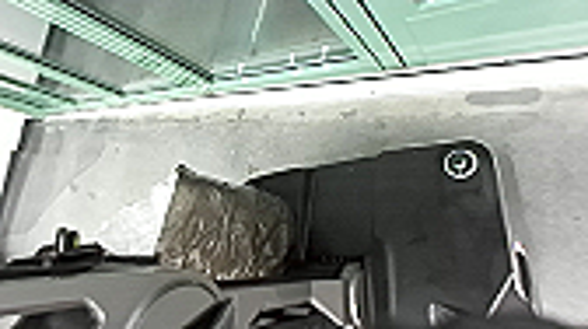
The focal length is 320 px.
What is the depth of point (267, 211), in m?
0.65
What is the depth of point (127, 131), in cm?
192.4
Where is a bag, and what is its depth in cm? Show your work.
Pixel: (222, 229)
Endpoints: (168, 214), (290, 246)
Size in the image = √((290 - 168)² + (246 - 214)²) = 126 px
Real size ≈ 24.0 cm
Depth = focal length × real size / size in the image = 320 × 24.0 / 126 = 61.0 cm
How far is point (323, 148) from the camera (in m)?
1.05
